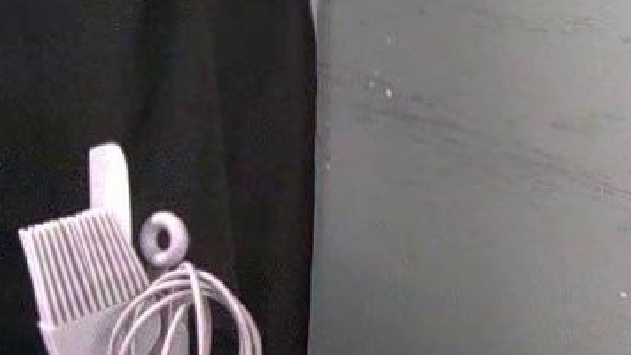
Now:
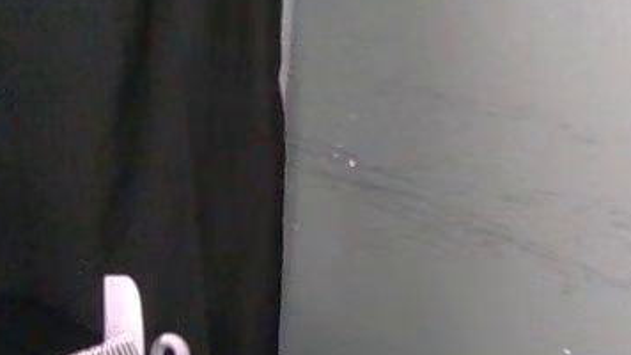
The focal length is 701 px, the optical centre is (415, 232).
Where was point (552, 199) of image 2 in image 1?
[610, 124]
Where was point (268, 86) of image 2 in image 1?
[298, 8]
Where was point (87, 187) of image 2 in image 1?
[107, 116]
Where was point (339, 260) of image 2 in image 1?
[374, 198]
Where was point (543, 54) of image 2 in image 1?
out of view
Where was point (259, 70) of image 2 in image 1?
out of view
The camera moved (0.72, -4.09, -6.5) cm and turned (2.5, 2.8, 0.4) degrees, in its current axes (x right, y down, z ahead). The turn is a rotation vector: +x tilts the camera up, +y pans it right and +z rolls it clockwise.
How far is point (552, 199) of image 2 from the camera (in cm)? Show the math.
Match in image 1: (610, 124)
Lens distortion: small
With the camera's turn undone = (610, 124) rotated by (-2.5, -2.8, -0.4) degrees = (572, 155)
Parallax in y = 155 - 199 = -44 px
Pixels from centre = 155 - 232 = -77 px
Depth = (focal length × move down - pixels from centre × move ahead) / parallax = (701 × (-4.09) - (-77) × (-6.5)) / (-44) = (-2867.09 - 500.5) / (-44) = -3367.59 / (-44) = 76.5 cm
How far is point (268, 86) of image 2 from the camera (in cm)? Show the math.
Match in image 1: (298, 8)
Lens distortion: small
With the camera's turn undone = (298, 8) rotated by (-2.5, -2.8, -0.4) degrees = (263, 40)
Parallax in y = 40 - 86 = -46 px
Pixels from centre = 40 - 232 = -192 px
Depth = (focal length × move down - pixels from centre × move ahead) / parallax = (701 × (-4.09) - (-192) × (-6.5)) / (-46) = (-2867.09 - 1248) / (-46) = -4115.09 / (-46) = 89.5 cm
